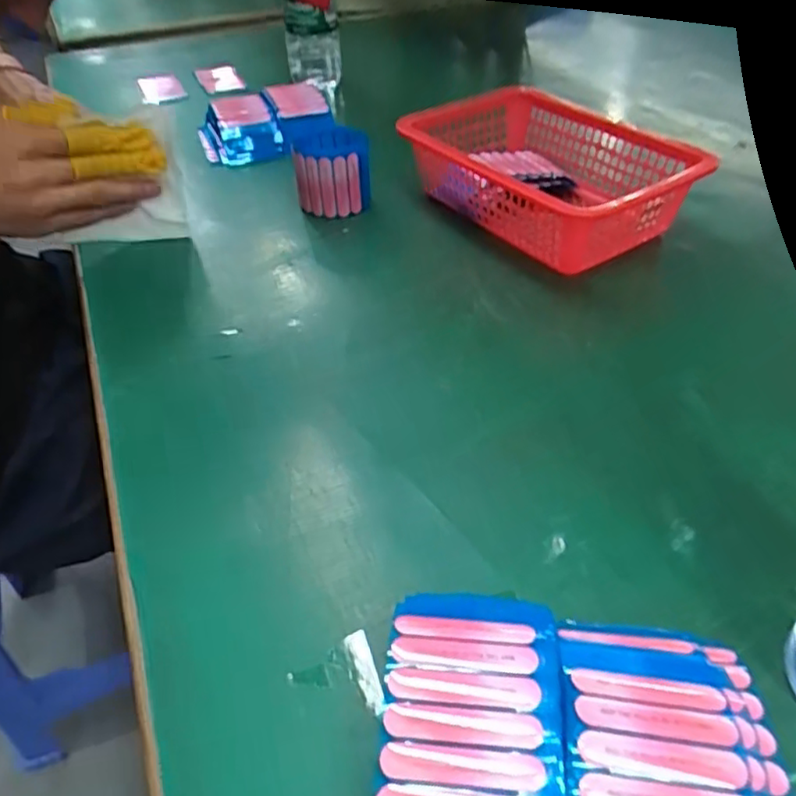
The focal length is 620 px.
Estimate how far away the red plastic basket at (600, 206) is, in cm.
52.3
